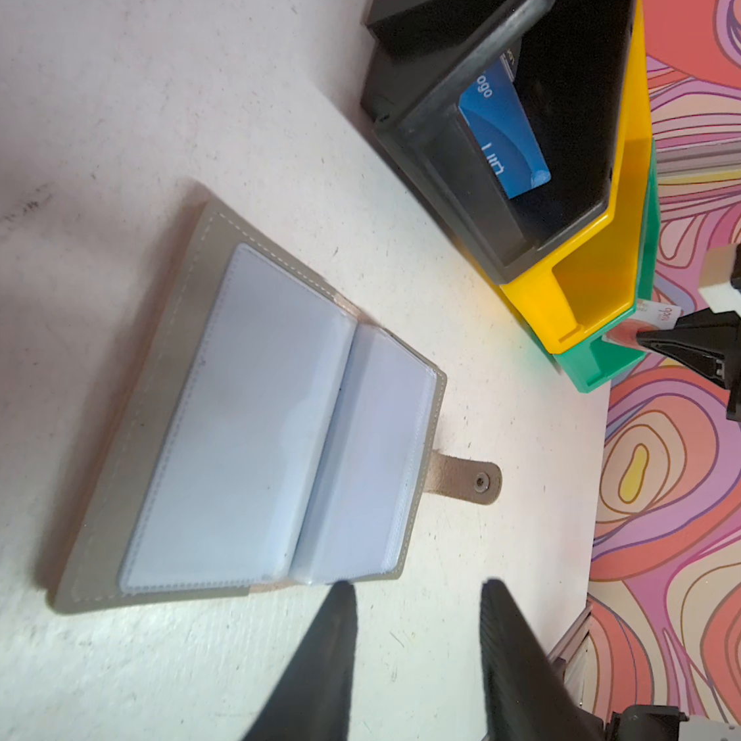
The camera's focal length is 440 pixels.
Q1. fingertips to the yellow bin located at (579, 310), forward component along the gripper's axis only?
A1. 0.244m

Q2. How far away along the pointing direction is the blue card from the gripper fingertips?
A2. 0.144m

Q3. Relative to the gripper's current aim, how far over and up or down is the blue card?
A3. 0.033m right; 0.092m up

Q4. From the wrist camera, does the yellow bin show up left or right of the gripper?
A4. right

